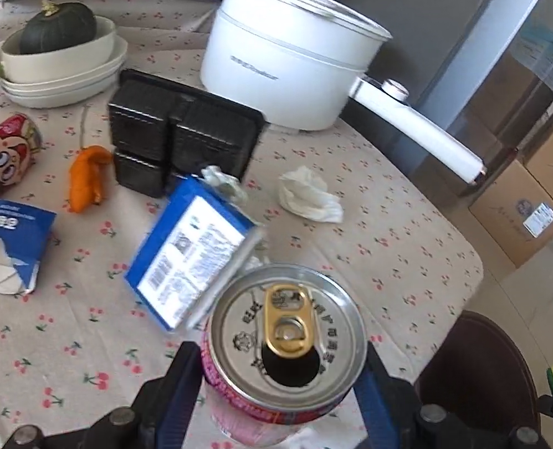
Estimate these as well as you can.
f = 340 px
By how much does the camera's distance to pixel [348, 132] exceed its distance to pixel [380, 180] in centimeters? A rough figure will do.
7 centimeters.

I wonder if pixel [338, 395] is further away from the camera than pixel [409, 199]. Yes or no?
No.

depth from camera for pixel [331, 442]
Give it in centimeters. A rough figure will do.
19 centimeters.

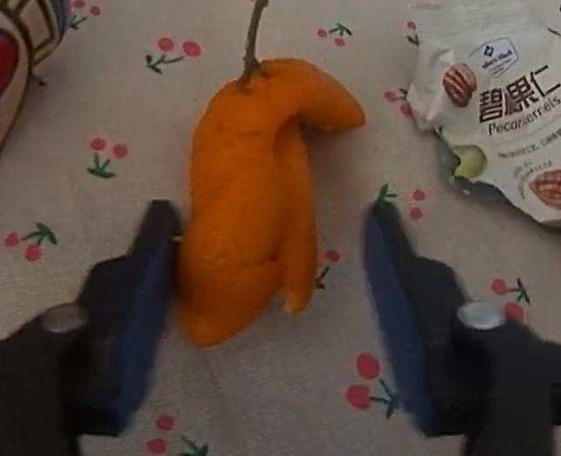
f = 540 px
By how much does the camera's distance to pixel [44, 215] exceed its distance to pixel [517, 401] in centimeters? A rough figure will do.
6 centimeters.

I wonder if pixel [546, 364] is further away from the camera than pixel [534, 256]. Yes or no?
No.

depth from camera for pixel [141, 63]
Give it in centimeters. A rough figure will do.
15 centimeters.

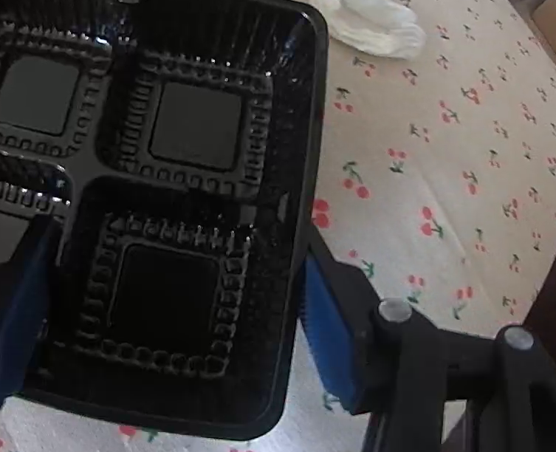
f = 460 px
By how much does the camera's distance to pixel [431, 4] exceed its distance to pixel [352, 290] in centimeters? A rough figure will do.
18 centimeters.

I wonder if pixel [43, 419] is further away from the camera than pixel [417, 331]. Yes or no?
Yes.

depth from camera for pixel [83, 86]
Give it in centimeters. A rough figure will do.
12 centimeters.

